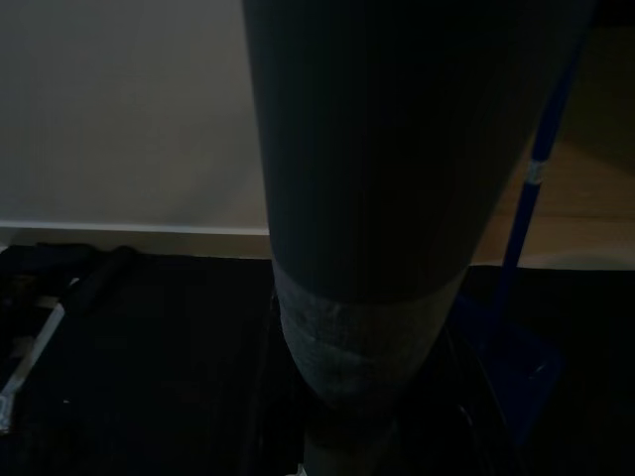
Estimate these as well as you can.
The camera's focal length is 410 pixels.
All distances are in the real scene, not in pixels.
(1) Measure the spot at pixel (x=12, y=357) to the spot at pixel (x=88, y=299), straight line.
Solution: 175 millimeters
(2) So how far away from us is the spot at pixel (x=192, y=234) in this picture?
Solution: 913 millimeters
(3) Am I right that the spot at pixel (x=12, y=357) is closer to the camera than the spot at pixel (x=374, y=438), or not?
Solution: no
